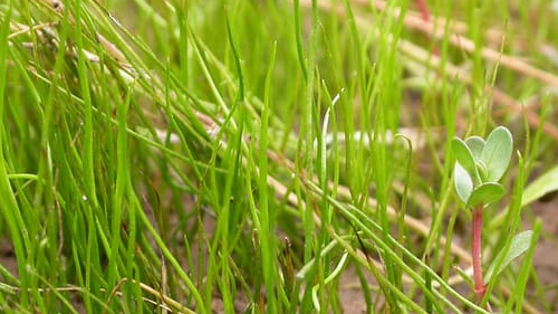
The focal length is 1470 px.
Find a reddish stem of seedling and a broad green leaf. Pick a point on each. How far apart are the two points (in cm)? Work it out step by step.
Reddish stem of seedling: pixel (478, 253), depth ~ 25.9 cm
Broad green leaf: pixel (498, 152), depth ~ 25.6 cm
Offset in the image plane ~ 1.8 cm
Depth offset = 25.9 - 25.6 = 0.3 cm
Straight-line distance = sqrt(offset in the image plane**2 + depth offset**2) = sqrt(1.8**2 + 0.3**2) = 1.8 cm
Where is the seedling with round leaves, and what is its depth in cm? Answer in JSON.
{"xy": [480, 197], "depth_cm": 25.4}
